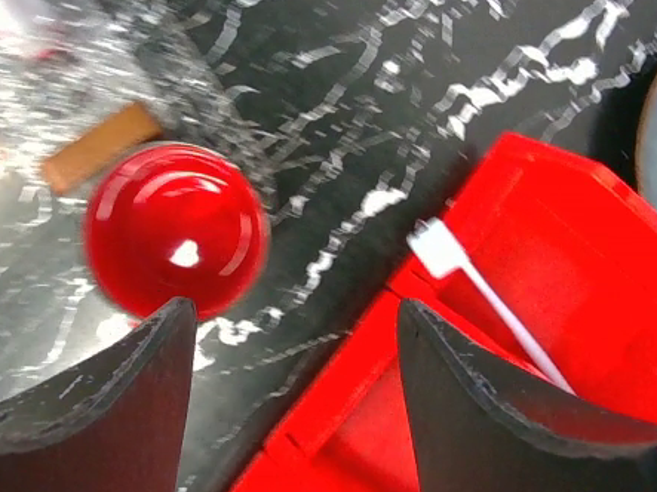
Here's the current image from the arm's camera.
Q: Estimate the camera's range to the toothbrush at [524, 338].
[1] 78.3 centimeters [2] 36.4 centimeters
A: [2] 36.4 centimeters
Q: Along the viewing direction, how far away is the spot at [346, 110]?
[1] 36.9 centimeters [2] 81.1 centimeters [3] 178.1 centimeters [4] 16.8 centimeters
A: [1] 36.9 centimeters
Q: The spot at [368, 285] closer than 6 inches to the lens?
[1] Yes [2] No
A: [2] No
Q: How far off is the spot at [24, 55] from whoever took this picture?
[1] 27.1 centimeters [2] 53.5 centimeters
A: [1] 27.1 centimeters
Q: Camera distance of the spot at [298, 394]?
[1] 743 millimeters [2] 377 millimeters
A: [2] 377 millimeters
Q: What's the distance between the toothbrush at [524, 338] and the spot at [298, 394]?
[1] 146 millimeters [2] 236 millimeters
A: [1] 146 millimeters
